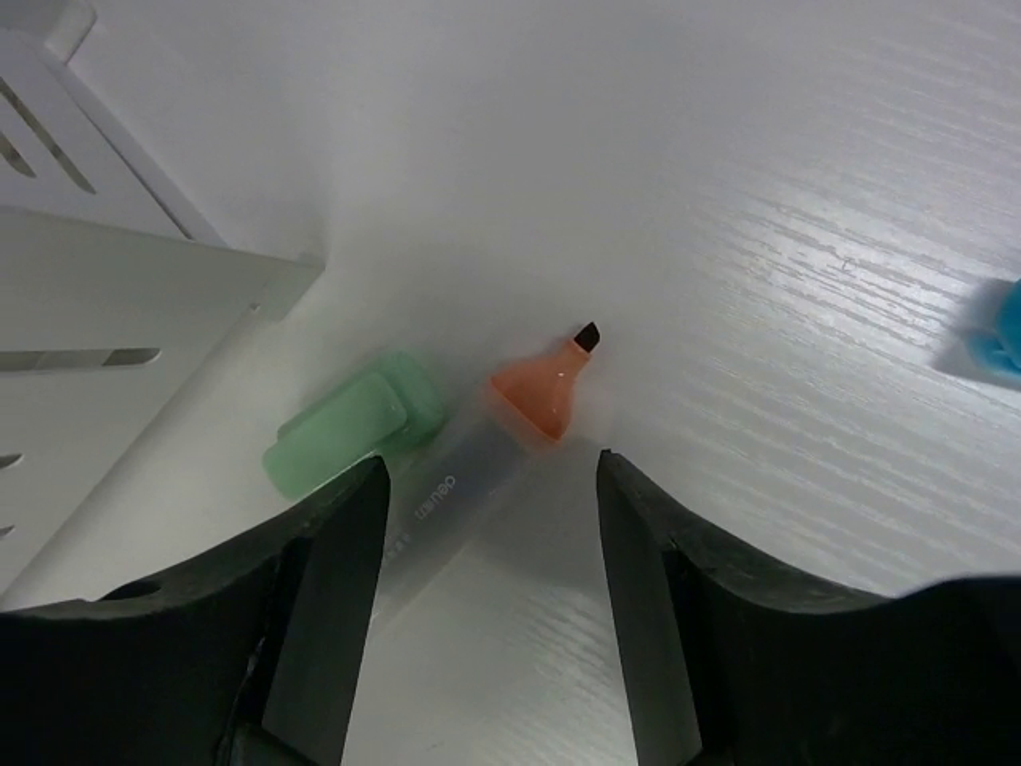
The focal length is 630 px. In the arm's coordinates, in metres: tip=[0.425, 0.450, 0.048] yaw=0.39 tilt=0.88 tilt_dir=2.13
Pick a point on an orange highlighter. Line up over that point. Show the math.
Orange highlighter: at (490, 439)
Going straight down, the gripper lands at: (497, 465)
Gap right in the picture: about -0.001 m
Gap up in the picture: about 0.006 m
Picture right, in the arm's axes = (cos(yaw), sin(yaw)) = (cos(0.39), sin(0.39)) = (0.925, 0.380)
Picture up, in the arm's axes = (-sin(yaw), cos(yaw)) = (-0.380, 0.925)
Move = gap right * picture right + gap up * picture up = -0.001 * (0.925, 0.380) + 0.006 * (-0.380, 0.925) = (-0.003, 0.005) m
Goal = tip + move = (0.425, 0.450) + (-0.003, 0.005) = (0.422, 0.455) m
Distance to move = sqrt((-0.003)^2 + 0.005^2) = 0.006 m
Lined up before the move (within 0.02 m)? 0.006 < 0.02, so yes
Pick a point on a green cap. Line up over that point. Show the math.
Green cap: at (385, 410)
Going straight down, the gripper lands at: (497, 465)
Gap right in the picture: about -0.025 m
Gap up in the picture: about 0.013 m
Picture right, in the arm's axes = (cos(yaw), sin(yaw)) = (cos(0.39), sin(0.39)) = (0.925, 0.380)
Picture up, in the arm's axes = (-sin(yaw), cos(yaw)) = (-0.380, 0.925)
Move = gap right * picture right + gap up * picture up = -0.025 * (0.925, 0.380) + 0.013 * (-0.380, 0.925) = (-0.028, 0.003) m
Goal = tip + move = (0.425, 0.450) + (-0.028, 0.003) = (0.397, 0.453) m
Distance to move = sqrt((-0.028)^2 + 0.003^2) = 0.028 m
Lined up before the move (within 0.02 m)? 0.028 >= 0.02, so no
